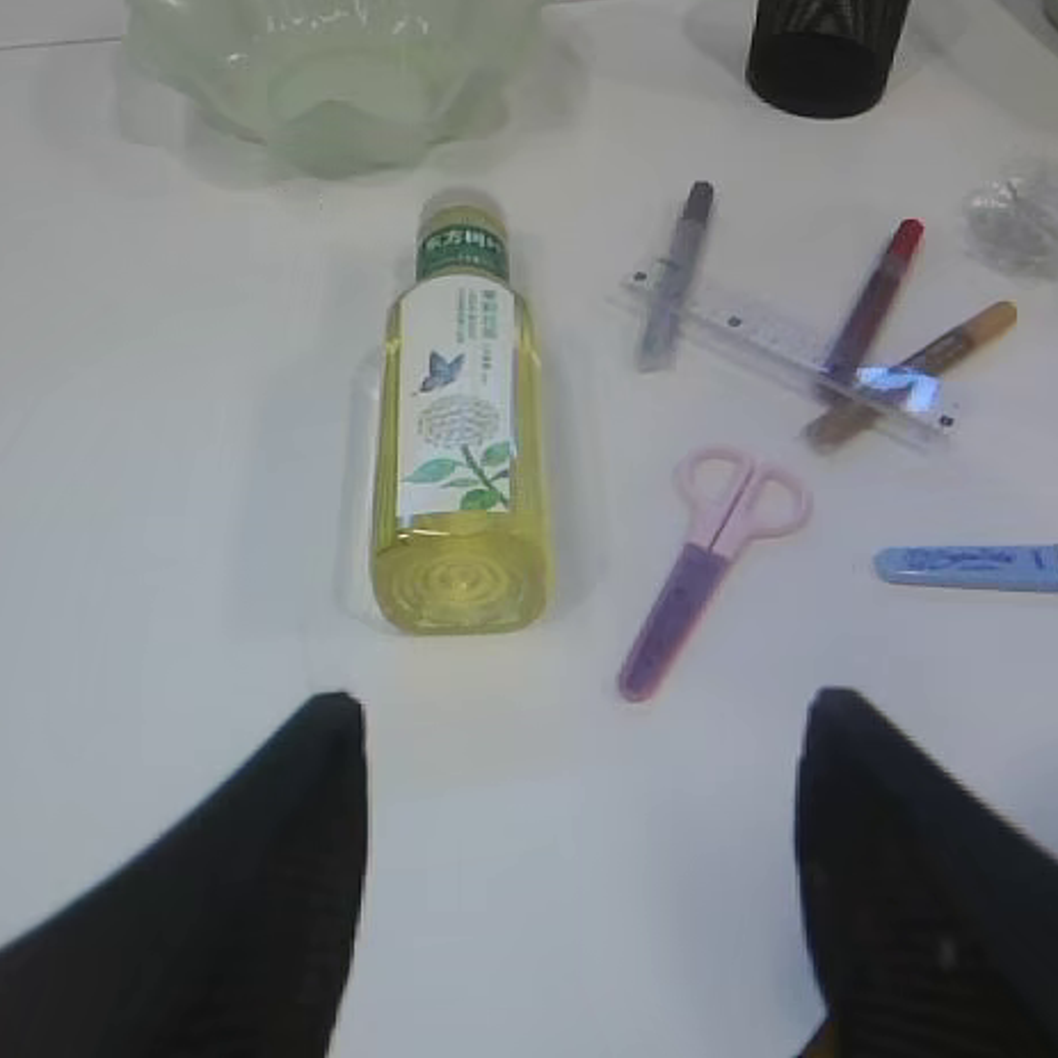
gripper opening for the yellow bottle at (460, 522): 5.7 centimeters.
